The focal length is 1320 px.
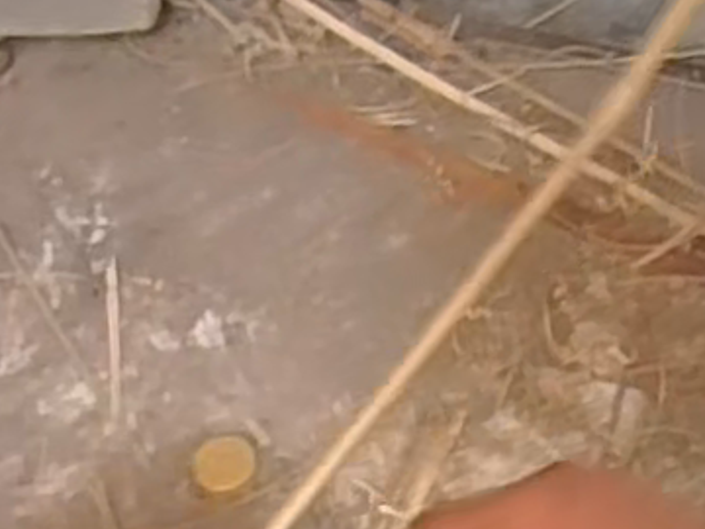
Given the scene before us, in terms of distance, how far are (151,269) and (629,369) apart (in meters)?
0.339

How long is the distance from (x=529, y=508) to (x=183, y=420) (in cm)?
51.4

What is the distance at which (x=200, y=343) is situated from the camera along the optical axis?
3.015ft

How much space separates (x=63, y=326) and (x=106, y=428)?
0.283 feet

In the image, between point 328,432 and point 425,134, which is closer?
point 328,432

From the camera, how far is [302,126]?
40.10 inches

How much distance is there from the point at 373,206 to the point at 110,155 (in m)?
0.204

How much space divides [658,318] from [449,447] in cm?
17.5

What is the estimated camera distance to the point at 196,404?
35.24 inches

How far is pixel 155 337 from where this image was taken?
36.39 inches

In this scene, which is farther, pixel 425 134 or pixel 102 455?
pixel 425 134

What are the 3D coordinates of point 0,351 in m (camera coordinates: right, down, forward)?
(-0.232, 0.058, 0.927)

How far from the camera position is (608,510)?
38.9 cm

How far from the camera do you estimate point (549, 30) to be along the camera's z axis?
3.398 ft

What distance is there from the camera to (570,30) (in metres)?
1.028

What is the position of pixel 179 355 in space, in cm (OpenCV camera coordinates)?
(-11.4, 6.1, 91.5)

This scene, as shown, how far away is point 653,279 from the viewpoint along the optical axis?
91.4cm

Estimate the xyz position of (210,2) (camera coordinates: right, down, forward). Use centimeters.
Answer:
(-11.4, -21.3, 109.7)

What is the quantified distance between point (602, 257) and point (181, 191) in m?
0.311

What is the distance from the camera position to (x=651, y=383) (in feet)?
2.849

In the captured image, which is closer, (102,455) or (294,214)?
(102,455)
